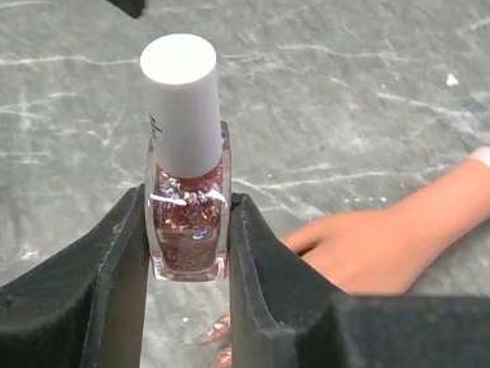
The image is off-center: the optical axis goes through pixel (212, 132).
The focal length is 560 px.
**Question:** Camera-frame coordinates of the polish bottle (x right, y down, z forward), in inches?
**Answer:** (-0.2, 0.4, 5.0)

